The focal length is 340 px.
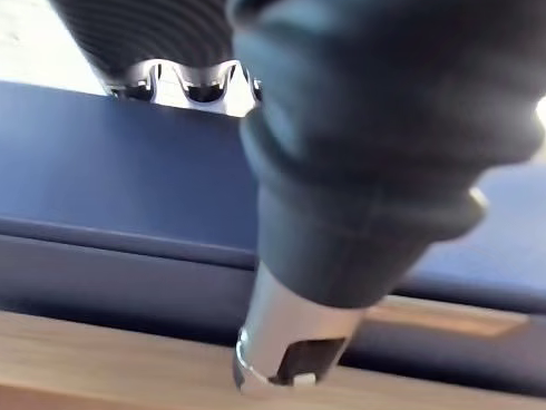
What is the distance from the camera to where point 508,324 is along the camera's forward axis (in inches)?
2.95

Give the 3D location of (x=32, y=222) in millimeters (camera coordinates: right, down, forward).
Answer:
(-47, 3, 64)

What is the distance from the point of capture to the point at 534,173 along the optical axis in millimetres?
88

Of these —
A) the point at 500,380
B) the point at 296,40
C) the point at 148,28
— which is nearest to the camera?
the point at 296,40

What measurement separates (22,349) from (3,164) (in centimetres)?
4.6

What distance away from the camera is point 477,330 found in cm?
7.7

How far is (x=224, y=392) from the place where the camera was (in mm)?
77

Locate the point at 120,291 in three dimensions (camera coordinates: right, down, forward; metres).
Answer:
(-0.036, 0.020, 0.076)

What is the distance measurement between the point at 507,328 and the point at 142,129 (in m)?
0.093

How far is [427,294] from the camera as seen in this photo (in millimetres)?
73

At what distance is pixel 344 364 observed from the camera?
8.9 centimetres

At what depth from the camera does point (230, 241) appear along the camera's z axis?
0.217 feet

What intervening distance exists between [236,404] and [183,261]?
0.128ft

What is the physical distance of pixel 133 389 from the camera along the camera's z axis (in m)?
0.075

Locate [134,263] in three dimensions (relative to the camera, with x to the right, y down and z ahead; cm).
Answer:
(-2.9, 1.2, 7.0)

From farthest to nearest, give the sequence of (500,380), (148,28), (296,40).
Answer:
(500,380)
(148,28)
(296,40)

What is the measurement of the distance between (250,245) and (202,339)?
0.120 feet

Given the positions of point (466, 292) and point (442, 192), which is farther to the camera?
point (466, 292)

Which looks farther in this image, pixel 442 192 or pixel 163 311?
pixel 163 311

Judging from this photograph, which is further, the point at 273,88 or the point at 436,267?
the point at 436,267

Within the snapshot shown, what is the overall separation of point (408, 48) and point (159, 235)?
0.164ft

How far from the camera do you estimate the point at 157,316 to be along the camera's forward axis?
8.1 centimetres

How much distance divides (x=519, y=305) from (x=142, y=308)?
0.275 feet
